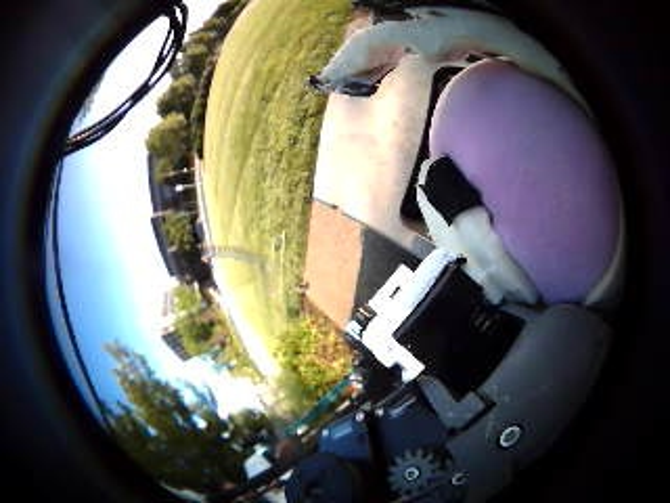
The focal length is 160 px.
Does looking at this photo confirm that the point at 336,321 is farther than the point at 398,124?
Yes

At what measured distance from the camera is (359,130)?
0.439 metres

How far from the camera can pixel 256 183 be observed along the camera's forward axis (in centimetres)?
227.5

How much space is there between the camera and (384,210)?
0.485 m

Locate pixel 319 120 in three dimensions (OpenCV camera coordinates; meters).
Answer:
(-0.125, -1.097, 1.130)

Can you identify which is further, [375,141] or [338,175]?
[338,175]

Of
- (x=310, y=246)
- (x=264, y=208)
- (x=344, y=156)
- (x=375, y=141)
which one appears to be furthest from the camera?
(x=264, y=208)

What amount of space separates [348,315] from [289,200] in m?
1.455

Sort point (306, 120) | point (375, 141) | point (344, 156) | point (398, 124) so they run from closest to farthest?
point (398, 124)
point (375, 141)
point (344, 156)
point (306, 120)

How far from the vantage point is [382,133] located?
0.393 meters

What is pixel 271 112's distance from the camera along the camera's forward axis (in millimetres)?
1531

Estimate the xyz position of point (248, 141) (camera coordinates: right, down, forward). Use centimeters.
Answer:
(-144.7, -180.0, 215.0)

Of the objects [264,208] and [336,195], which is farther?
[264,208]

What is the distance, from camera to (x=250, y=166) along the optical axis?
2289 millimetres

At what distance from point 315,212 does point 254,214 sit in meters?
1.719

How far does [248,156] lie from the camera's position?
7.442 feet

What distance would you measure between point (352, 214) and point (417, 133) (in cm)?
34.1

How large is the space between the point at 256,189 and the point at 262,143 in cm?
75.2

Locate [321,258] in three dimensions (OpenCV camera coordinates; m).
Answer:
(-0.133, 0.115, 1.681)

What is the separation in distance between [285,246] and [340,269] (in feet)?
3.178

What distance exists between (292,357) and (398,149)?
2.224 metres

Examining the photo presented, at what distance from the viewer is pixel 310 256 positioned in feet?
5.919

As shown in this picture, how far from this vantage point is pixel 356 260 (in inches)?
53.08
